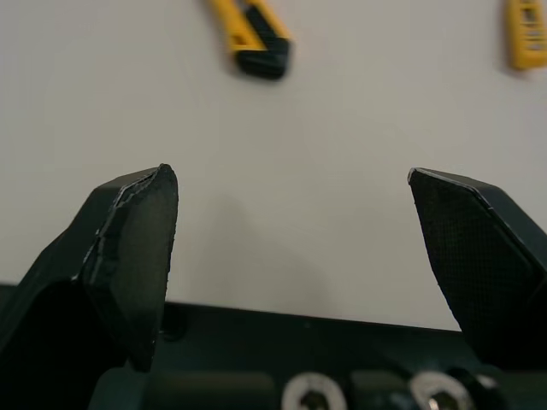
depth at the surface at x=444, y=205 - 79mm
measured depth of the surface at x=259, y=71 - 201mm
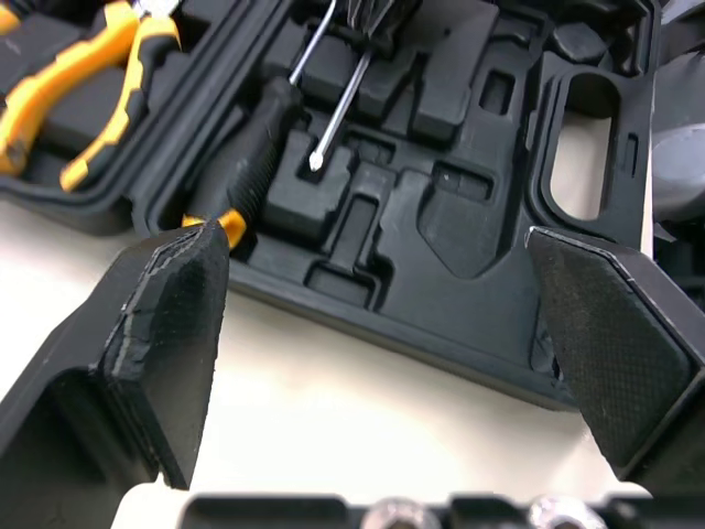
depth at the surface at x=252, y=261 - 172mm
measured depth of the surface at x=575, y=107 - 228mm
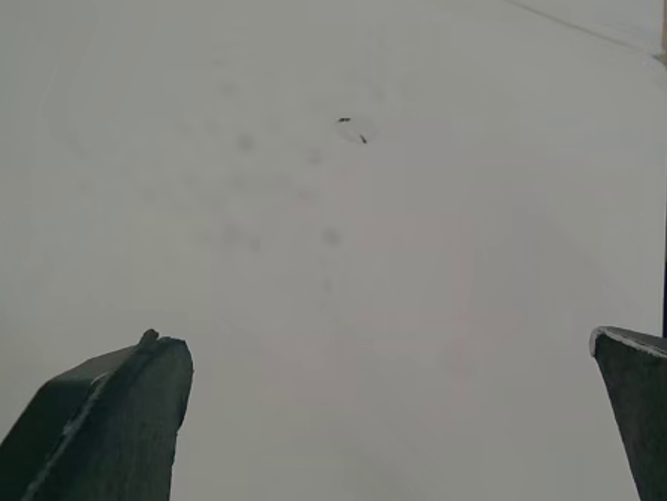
depth at the surface at x=177, y=177 - 218mm
measured depth of the surface at x=607, y=385 - 96mm
